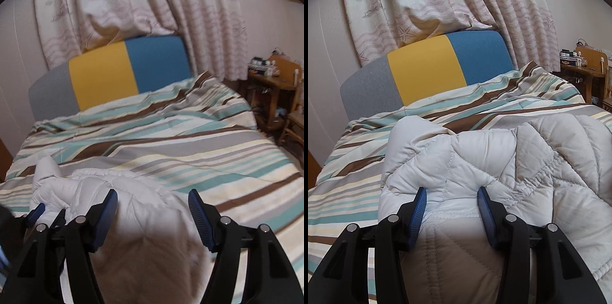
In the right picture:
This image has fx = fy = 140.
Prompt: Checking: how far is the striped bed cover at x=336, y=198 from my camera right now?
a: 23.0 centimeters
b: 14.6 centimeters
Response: a

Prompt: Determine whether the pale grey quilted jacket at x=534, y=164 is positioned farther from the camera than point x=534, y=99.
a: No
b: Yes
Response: a

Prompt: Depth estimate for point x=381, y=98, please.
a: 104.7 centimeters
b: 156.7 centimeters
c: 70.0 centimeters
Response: c

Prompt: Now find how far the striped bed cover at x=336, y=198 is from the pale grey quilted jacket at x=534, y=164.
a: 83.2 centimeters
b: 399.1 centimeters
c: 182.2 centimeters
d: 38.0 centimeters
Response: d

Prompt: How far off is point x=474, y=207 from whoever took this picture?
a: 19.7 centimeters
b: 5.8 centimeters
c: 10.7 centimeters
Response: c

